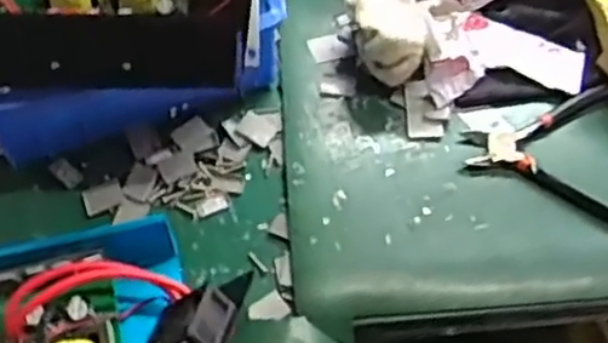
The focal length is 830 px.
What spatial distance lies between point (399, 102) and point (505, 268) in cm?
13.8

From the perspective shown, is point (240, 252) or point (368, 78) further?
point (368, 78)

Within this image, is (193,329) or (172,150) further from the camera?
(172,150)

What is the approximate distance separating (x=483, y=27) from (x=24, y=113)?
12.14 inches

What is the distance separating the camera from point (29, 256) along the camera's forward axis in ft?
1.578

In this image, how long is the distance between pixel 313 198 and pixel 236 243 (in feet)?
0.185

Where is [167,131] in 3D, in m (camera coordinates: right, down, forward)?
(-0.091, -0.027, 0.560)

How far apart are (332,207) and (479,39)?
0.535ft

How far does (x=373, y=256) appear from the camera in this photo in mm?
512

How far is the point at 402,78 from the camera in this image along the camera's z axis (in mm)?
556

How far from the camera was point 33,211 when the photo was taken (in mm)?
537

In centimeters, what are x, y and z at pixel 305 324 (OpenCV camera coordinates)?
(0.1, 9.1, 49.4)

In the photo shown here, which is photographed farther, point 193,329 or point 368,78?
point 368,78

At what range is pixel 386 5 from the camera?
1.786 feet

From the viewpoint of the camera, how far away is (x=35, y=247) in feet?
1.585

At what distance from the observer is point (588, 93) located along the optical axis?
55.8 centimetres

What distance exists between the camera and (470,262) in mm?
520

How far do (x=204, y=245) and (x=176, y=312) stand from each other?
0.084 meters

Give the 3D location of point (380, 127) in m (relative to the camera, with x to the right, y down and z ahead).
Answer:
(0.053, -0.030, 0.562)

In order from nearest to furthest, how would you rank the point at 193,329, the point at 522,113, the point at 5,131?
the point at 193,329 → the point at 5,131 → the point at 522,113

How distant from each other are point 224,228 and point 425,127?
6.01 inches

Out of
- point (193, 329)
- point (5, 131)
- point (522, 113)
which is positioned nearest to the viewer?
point (193, 329)

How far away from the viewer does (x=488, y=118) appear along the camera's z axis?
1.853ft
